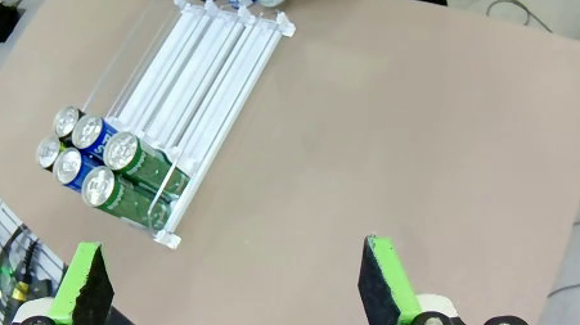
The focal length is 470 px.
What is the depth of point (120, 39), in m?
0.90
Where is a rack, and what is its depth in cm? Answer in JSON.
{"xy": [180, 79], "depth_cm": 76.7}
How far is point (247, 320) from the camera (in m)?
0.54
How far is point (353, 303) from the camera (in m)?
0.50
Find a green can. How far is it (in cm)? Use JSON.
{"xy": [108, 193], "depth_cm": 54.2}
